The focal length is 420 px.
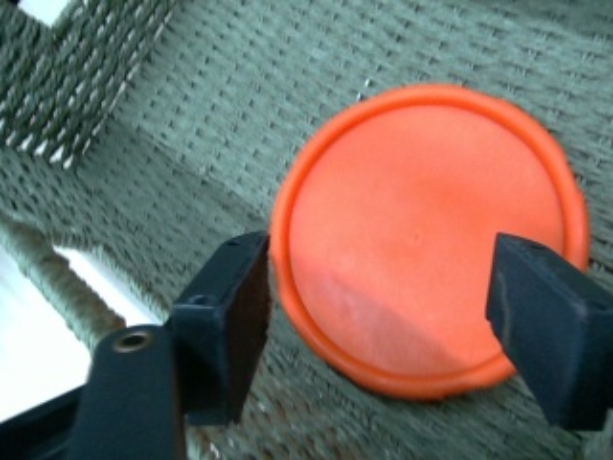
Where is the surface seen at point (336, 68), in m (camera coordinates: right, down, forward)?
(0.019, -0.102, 0.261)

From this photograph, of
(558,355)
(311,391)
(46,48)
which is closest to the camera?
(558,355)

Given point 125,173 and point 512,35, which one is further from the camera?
point 125,173

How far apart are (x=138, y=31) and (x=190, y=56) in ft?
0.14

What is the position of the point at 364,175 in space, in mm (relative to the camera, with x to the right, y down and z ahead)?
(31, -29, 216)

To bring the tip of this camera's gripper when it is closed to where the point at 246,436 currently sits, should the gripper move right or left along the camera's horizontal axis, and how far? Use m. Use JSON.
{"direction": "left", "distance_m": 0.035}

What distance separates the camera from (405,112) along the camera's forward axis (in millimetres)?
213

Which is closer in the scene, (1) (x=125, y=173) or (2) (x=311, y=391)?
(2) (x=311, y=391)

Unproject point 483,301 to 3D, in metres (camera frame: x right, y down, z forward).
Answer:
(0.080, 0.032, 0.182)

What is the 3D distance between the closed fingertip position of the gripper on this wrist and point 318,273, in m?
0.11

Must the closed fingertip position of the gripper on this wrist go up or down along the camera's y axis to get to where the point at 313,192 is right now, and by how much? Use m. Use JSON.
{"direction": "up", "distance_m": 0.027}

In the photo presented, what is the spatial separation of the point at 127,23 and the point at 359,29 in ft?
0.57

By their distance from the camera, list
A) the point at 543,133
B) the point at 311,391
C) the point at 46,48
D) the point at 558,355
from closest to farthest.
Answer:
1. the point at 558,355
2. the point at 543,133
3. the point at 311,391
4. the point at 46,48

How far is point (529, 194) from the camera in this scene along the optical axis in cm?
18.1

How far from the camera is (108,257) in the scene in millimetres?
214

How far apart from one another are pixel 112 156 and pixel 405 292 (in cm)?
25.5

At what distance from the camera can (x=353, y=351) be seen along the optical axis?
0.20m

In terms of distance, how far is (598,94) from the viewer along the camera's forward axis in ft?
0.62

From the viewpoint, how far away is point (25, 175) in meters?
0.27

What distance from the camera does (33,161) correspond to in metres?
0.30

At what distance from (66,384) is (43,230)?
16.4cm

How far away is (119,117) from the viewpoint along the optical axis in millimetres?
339

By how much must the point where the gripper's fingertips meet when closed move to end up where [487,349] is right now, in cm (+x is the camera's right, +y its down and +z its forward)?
(6.2, 4.6, 6.5)

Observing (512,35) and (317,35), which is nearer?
(512,35)

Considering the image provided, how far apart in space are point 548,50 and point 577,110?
0.04 meters

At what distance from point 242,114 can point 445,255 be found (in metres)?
0.17

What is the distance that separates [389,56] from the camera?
0.810 ft
